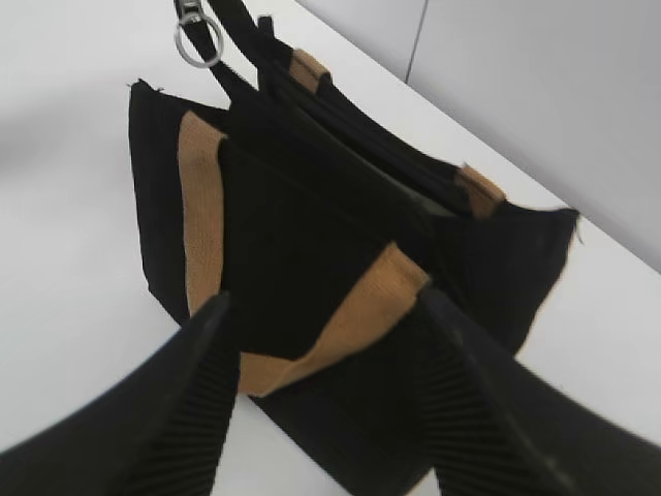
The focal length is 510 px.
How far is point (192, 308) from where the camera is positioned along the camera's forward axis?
335mm

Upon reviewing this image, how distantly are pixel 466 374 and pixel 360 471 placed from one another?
0.812 feet

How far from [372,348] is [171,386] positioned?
0.176 metres

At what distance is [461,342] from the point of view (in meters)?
0.094

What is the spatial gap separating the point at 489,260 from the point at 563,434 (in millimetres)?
159

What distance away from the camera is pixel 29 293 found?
407mm

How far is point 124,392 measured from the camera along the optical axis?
0.256 feet

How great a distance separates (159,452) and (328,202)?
0.191 m

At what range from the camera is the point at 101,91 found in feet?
1.834

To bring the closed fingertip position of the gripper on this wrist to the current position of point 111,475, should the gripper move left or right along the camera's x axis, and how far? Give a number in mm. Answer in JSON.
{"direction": "left", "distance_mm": 23}

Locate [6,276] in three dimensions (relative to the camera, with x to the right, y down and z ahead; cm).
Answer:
(-26.5, 3.8, 41.6)

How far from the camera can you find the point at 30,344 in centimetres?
38.2

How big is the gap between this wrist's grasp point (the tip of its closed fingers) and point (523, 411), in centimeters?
5.6

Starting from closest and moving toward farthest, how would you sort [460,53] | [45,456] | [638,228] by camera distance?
1. [45,456]
2. [638,228]
3. [460,53]

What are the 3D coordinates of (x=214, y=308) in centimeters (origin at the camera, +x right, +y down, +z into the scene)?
(-2.5, 1.7, 10.6)

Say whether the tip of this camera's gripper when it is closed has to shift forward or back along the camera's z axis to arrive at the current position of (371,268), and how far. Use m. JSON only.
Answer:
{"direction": "forward", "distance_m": 0.113}

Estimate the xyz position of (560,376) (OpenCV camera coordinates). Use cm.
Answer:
(16.9, 11.0, 38.0)

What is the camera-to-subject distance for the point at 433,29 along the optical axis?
578 mm

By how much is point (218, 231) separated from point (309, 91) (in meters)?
0.095

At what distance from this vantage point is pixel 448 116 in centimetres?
57.6

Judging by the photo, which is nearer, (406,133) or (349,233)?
(349,233)

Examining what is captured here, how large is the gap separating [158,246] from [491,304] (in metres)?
0.225

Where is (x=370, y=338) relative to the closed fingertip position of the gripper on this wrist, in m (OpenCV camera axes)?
(0.019, 0.027, 0.120)

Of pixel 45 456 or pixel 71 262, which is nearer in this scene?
pixel 45 456

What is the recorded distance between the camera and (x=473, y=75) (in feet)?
1.853

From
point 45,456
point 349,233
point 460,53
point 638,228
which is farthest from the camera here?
point 460,53
